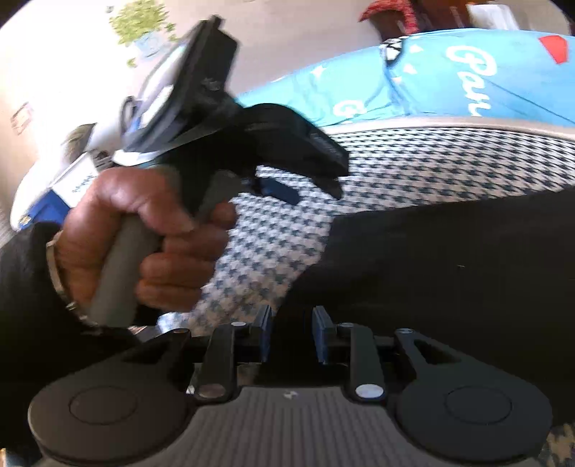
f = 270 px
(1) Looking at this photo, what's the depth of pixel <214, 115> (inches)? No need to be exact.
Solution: 5 in.
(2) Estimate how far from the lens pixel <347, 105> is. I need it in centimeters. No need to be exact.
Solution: 55 cm.
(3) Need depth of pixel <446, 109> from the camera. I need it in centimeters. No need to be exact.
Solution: 39 cm.
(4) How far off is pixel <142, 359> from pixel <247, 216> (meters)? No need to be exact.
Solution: 0.36 m.
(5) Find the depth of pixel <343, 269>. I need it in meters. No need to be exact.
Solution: 0.24 m.
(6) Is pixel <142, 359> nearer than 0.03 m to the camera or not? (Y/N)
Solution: N.
